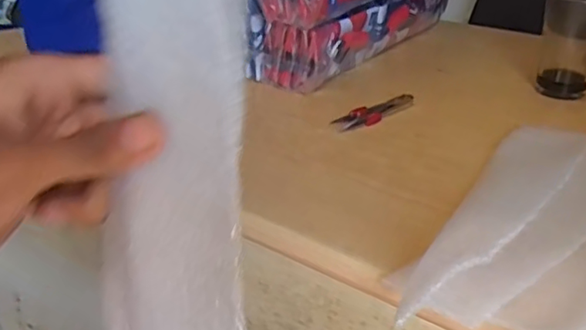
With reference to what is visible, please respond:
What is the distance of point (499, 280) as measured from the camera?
34.1 cm

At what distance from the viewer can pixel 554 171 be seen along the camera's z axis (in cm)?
43.9

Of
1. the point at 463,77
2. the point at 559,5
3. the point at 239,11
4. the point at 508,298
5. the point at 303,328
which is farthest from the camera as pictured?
the point at 463,77

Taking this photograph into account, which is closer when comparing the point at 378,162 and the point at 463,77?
the point at 378,162

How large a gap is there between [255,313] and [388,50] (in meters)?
0.394

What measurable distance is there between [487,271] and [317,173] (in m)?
0.176

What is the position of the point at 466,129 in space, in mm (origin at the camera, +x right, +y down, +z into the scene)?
(169, -35, 565)

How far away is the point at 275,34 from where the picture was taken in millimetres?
616

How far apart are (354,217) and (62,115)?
0.246 metres

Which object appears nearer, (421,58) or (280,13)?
(280,13)

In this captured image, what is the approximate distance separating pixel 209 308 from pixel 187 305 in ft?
0.036

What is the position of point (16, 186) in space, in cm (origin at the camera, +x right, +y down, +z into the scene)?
(-9.9, 0.8, 20.7)

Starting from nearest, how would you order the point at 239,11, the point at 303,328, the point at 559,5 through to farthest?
the point at 239,11 → the point at 303,328 → the point at 559,5

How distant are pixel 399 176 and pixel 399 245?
96mm

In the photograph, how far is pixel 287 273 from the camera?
1.533 ft

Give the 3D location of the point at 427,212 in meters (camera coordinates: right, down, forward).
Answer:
(0.102, 0.036, 0.442)

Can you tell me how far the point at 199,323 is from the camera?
0.195 meters

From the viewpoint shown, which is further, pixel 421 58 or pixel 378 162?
pixel 421 58

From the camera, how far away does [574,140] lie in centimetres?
50.3

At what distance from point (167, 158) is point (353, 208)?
249 millimetres

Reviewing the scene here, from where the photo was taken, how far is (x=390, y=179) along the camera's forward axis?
1.594 ft

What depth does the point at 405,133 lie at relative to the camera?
0.549m

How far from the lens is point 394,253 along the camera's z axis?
0.400m
